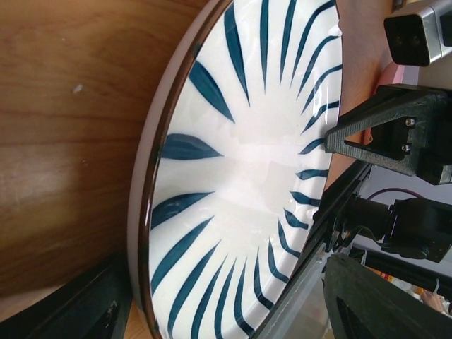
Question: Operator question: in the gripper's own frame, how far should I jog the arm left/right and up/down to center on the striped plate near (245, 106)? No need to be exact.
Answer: right 1 centimeter and up 4 centimeters

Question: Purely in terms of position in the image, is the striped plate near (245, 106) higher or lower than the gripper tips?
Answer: higher

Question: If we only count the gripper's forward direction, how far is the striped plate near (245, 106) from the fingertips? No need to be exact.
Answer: 6 centimeters

